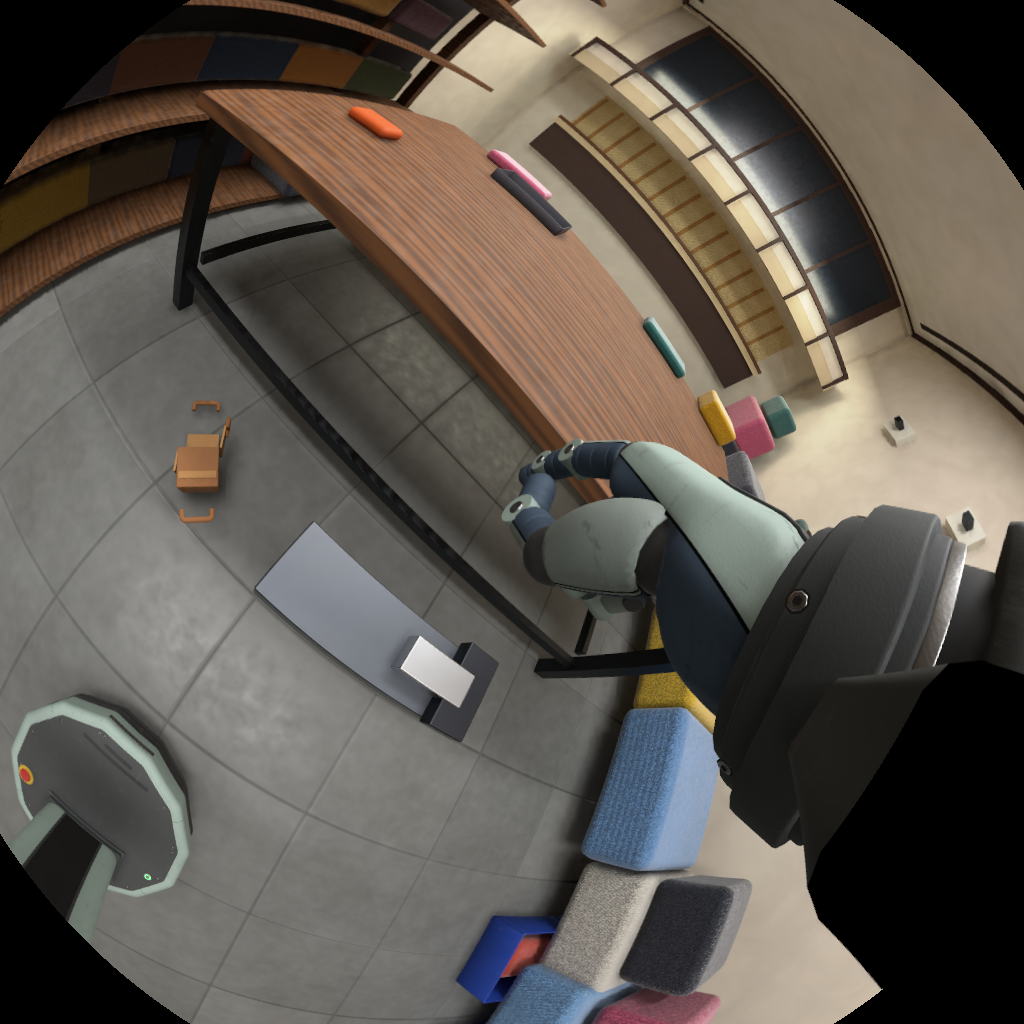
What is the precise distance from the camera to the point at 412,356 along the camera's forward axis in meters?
1.636

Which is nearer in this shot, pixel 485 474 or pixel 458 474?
pixel 458 474

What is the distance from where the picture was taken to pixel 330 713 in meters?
0.922

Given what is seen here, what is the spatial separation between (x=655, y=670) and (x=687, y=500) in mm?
1305

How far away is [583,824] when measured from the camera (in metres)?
1.391

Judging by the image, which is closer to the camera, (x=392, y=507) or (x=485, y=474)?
(x=392, y=507)

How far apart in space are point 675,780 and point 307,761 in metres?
1.409

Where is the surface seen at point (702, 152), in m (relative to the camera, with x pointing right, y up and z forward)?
(1.876, 3.540, 1.960)

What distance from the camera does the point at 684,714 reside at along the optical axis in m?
1.352

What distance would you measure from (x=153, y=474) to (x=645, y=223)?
16.345ft

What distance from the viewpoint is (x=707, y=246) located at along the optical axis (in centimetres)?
308.9

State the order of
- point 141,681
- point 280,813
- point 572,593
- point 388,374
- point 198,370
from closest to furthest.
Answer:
point 572,593 < point 141,681 < point 280,813 < point 198,370 < point 388,374

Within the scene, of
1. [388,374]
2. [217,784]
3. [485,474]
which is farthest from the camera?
[485,474]

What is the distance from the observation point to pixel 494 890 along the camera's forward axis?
3.134 feet

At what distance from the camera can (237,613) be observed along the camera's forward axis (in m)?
0.835

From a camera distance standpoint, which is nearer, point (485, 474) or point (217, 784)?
point (217, 784)

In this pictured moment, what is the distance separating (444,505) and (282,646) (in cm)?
85.0

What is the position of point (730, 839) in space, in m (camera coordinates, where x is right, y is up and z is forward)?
(1.287, -1.929, 1.240)

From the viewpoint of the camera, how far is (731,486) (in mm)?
82

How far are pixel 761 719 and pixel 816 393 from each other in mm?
5382

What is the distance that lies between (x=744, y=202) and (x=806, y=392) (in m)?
2.594

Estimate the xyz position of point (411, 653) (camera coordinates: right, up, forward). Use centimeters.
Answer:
(-8.4, -11.8, 28.0)

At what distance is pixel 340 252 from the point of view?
149.2 centimetres
